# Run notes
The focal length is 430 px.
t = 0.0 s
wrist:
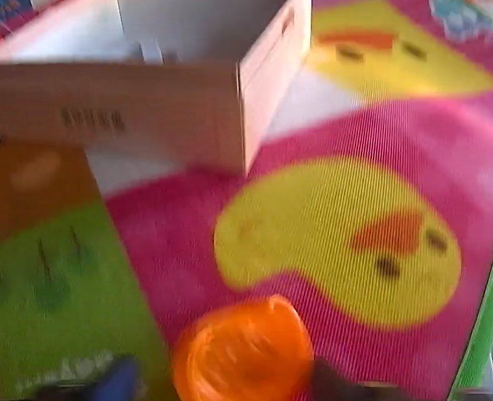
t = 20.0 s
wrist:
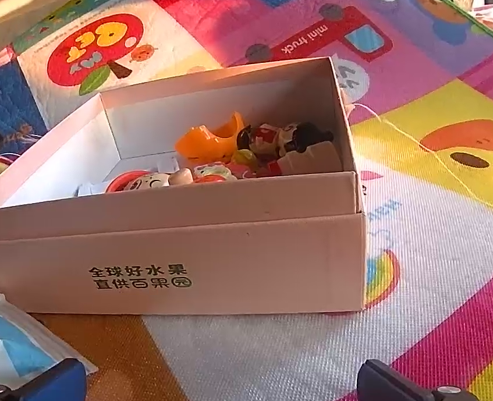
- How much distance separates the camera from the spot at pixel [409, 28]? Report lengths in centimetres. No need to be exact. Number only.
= 45
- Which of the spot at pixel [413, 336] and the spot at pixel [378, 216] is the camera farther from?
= spot at pixel [378, 216]
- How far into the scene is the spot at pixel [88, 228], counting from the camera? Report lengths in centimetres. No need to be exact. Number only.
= 18
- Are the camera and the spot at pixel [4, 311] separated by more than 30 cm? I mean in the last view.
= No
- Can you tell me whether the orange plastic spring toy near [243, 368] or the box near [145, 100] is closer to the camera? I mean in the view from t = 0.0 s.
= orange plastic spring toy
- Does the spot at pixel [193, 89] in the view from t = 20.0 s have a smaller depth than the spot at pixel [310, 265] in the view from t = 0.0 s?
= No
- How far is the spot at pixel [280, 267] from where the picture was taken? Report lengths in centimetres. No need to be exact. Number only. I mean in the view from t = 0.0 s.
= 20
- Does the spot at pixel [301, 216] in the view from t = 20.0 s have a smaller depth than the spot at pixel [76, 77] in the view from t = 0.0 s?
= Yes
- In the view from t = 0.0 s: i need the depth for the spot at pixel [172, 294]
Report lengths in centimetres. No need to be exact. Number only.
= 19
